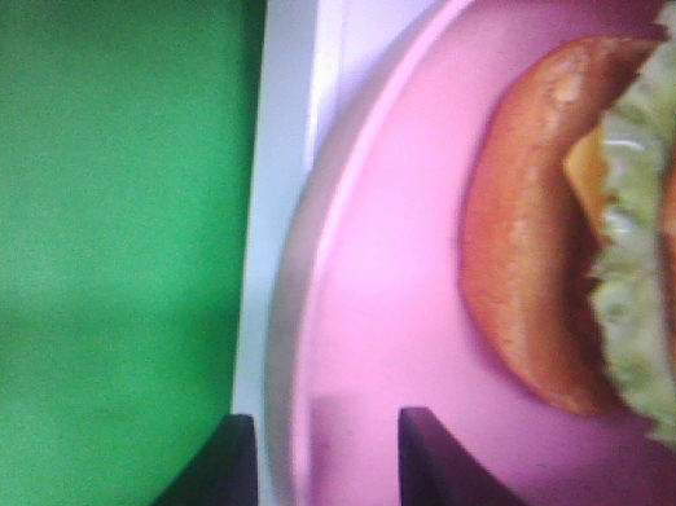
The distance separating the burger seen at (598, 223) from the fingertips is 3.7 in.
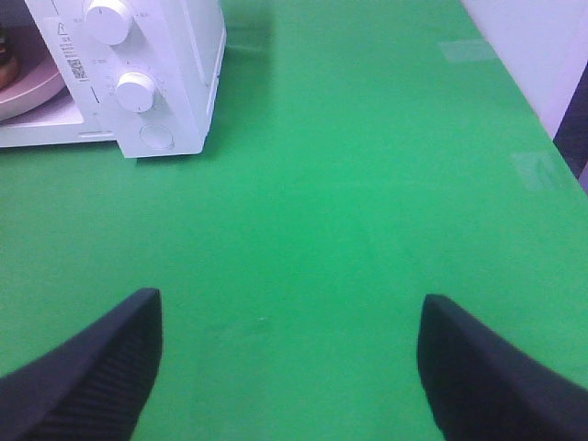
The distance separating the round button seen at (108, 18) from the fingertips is 14.5 in.
